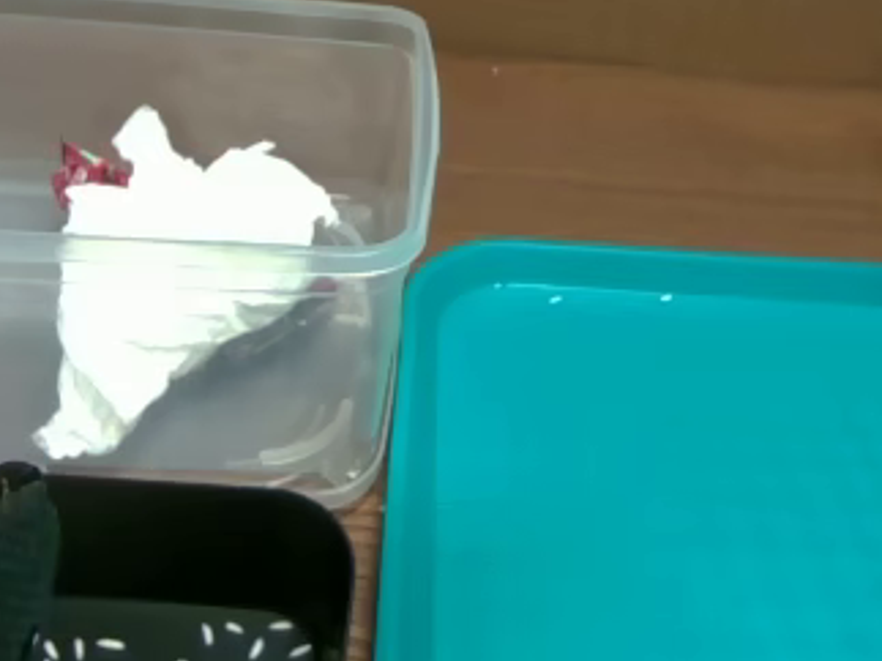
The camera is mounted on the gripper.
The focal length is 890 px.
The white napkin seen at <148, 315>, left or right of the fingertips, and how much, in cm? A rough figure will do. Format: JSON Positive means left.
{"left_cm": 11}
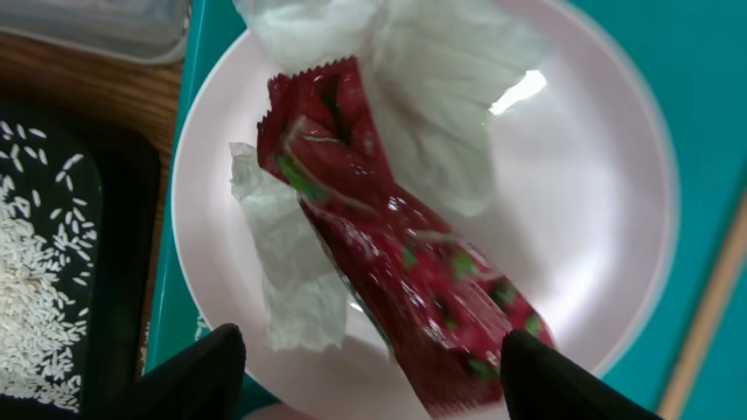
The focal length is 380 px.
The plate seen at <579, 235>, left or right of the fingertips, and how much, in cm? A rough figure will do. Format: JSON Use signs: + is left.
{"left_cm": -8}
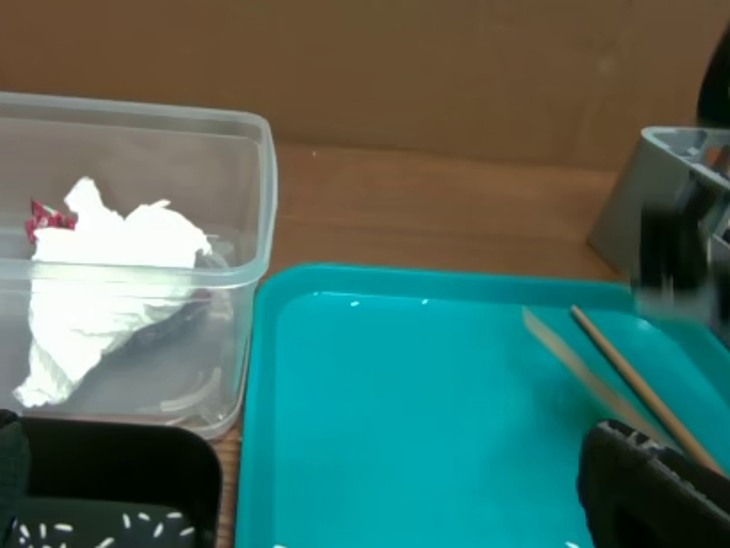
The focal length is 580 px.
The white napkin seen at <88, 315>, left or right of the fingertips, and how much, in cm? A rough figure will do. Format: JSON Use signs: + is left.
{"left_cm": 11}
